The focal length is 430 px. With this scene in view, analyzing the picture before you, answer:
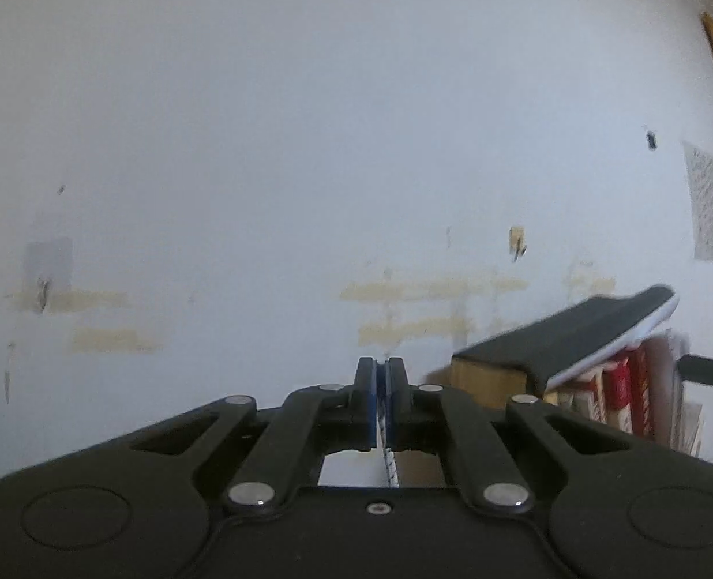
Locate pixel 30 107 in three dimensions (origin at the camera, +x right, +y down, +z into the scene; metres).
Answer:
(-0.470, -0.248, 0.437)

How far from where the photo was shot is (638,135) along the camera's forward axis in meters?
0.82

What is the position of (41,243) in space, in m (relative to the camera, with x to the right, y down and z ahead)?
(-0.415, -0.054, 0.451)

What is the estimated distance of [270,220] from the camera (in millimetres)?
553

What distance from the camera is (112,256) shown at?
0.48 m

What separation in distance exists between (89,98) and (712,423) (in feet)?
5.51

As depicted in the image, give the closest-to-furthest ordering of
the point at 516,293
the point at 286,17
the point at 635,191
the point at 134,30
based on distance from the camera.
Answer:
the point at 134,30 < the point at 286,17 < the point at 516,293 < the point at 635,191

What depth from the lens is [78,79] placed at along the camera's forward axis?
46.2cm

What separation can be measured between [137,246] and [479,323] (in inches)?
19.95

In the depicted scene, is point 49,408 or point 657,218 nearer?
point 49,408

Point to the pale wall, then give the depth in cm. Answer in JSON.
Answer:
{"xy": [318, 125], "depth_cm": 57.7}

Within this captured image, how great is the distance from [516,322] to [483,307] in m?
0.07

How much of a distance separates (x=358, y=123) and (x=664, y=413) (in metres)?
0.61

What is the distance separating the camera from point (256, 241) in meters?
0.55

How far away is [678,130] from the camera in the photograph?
892 millimetres

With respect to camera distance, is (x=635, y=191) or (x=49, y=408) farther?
(x=635, y=191)

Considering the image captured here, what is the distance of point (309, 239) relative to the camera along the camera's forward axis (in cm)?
56.9

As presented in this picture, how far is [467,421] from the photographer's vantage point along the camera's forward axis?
83 millimetres
